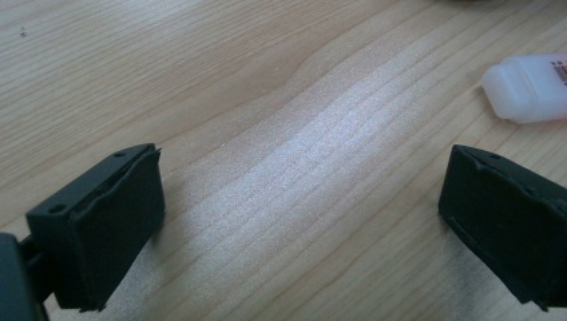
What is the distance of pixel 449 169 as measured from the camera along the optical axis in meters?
0.081

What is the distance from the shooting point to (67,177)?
0.100 meters

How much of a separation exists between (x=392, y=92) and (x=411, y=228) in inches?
2.10

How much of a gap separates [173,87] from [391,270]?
10.3cm

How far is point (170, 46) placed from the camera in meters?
0.123

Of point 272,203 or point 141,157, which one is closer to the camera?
point 141,157

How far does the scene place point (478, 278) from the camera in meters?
0.089

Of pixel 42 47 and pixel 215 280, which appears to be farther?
pixel 42 47

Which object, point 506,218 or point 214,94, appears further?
point 214,94

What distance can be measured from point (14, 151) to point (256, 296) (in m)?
0.100

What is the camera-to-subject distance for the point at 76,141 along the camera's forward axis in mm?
105

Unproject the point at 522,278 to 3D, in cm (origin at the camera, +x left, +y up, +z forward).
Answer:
(-5.1, -2.6, 6.2)

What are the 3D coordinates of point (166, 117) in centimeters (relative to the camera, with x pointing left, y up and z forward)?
(4.4, 1.7, 11.0)

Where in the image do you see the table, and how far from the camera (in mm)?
(321, 194), 99 mm

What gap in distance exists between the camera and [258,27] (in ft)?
0.420

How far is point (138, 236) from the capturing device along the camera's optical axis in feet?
0.244

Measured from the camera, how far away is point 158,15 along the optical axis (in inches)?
5.11

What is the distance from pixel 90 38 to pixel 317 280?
13.4cm
